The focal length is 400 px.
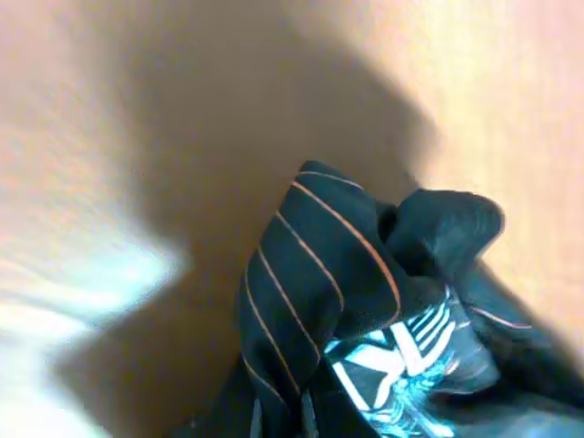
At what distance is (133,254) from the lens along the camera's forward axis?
162 mm

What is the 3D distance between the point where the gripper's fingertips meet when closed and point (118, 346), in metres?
0.100

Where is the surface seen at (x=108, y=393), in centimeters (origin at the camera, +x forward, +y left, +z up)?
(16.6, 7.8, -7.5)

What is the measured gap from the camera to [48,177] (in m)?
0.152

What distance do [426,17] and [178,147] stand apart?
0.403 feet

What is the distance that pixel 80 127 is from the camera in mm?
153

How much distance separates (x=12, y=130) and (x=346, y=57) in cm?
13.7

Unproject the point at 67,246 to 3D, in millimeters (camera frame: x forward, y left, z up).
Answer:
(156, 91, -11)

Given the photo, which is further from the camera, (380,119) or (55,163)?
(380,119)

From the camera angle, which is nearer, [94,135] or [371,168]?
[94,135]

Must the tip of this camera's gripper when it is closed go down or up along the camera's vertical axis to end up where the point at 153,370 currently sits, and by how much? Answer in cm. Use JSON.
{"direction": "down", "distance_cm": 3.1}

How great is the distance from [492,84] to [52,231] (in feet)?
0.665

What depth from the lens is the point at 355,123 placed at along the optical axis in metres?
0.174

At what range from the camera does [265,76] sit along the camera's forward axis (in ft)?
0.540

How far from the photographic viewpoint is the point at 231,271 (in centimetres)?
17.0

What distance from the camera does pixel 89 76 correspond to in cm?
15.2

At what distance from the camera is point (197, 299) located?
0.554 ft

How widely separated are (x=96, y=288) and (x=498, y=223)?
183 millimetres

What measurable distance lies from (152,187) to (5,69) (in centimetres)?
6.9

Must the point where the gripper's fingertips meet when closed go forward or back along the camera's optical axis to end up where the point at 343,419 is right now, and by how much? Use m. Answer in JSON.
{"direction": "back", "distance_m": 0.037}

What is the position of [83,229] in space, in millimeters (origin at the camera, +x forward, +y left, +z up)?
(157, 84, -4)

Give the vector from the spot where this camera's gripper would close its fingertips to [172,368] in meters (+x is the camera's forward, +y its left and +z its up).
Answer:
(0.075, 0.049, -0.031)

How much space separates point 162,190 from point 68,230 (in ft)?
0.132

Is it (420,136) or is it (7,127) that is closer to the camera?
(7,127)

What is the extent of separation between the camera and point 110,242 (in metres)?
0.159
